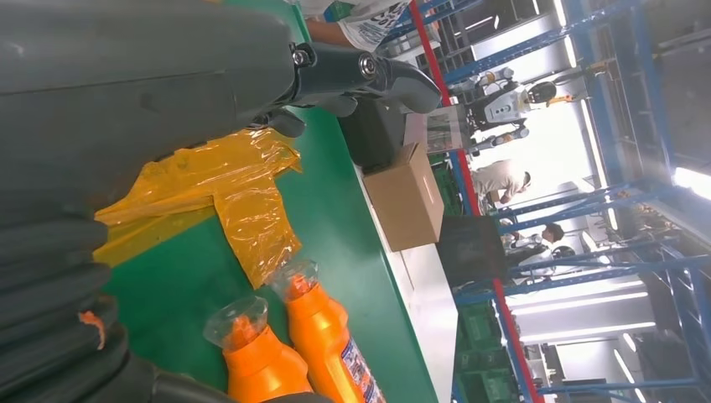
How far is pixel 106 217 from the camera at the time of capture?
0.284 metres
